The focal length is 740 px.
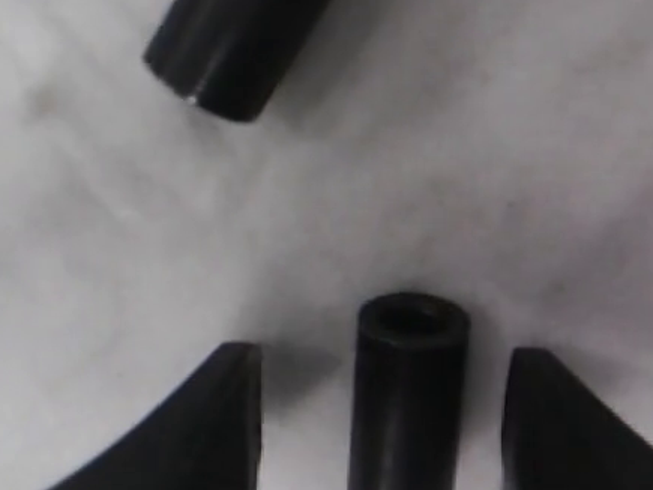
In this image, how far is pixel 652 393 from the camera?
12.1 centimetres

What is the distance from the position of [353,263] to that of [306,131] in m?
0.022

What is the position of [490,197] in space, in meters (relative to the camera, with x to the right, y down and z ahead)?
(0.025, -0.007, 0.110)

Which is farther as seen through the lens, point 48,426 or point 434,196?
point 48,426

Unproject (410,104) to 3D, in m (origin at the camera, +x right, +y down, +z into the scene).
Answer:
(0.012, -0.020, 0.105)

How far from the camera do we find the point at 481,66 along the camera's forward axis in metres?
0.103

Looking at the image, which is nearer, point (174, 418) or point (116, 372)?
point (174, 418)

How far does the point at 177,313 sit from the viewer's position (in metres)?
0.121

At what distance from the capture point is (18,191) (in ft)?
0.375

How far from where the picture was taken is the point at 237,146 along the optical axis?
109 mm

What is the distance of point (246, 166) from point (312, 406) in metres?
0.043

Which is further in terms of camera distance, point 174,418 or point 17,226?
point 17,226

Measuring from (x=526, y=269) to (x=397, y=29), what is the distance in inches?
1.66

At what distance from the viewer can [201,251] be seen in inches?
4.58

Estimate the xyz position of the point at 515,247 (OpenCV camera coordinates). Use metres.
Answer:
(0.029, 0.000, 0.113)

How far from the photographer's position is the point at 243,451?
4.82 inches

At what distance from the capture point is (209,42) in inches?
3.51

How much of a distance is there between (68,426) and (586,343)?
3.42 inches

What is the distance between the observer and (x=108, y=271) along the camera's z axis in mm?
119

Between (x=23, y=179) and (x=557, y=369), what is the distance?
0.083 metres
